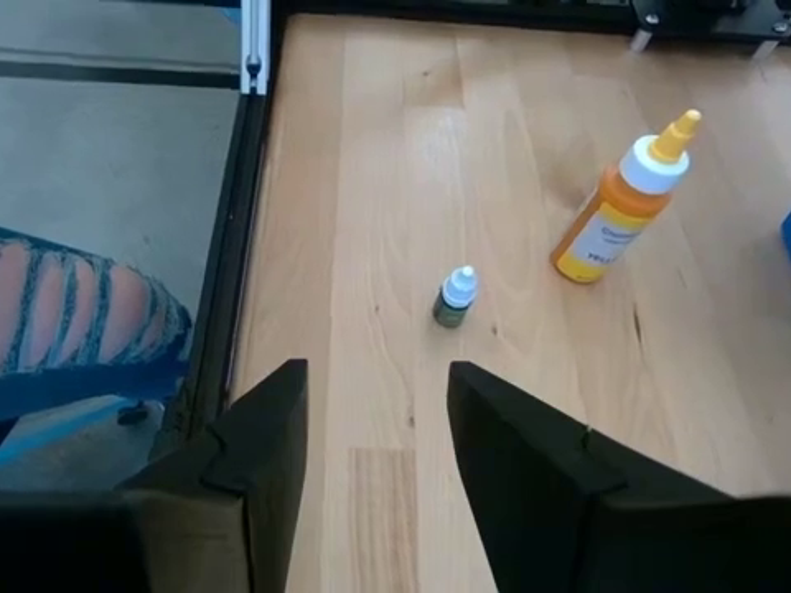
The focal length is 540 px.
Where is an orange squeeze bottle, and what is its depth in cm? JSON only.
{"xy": [617, 206], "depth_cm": 27.7}
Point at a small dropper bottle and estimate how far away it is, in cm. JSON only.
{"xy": [457, 297], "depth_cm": 28.9}
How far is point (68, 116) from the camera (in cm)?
150.3
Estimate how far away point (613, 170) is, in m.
0.277
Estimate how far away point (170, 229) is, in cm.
131.6
